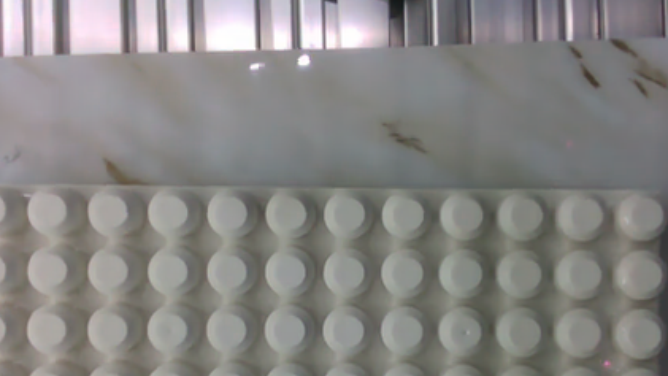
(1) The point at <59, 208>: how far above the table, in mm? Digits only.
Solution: 44
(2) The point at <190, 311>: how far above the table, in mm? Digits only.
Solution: 31
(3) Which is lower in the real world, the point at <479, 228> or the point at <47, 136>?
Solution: point at <47, 136>
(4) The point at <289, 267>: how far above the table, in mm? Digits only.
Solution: 38
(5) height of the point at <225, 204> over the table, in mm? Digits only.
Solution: 41
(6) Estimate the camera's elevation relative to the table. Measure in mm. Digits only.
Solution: 424
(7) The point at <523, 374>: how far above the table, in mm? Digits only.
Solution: 37
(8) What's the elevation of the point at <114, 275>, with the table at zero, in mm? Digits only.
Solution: 40
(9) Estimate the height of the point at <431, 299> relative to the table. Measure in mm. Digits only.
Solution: 30
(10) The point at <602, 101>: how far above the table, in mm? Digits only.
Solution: 0
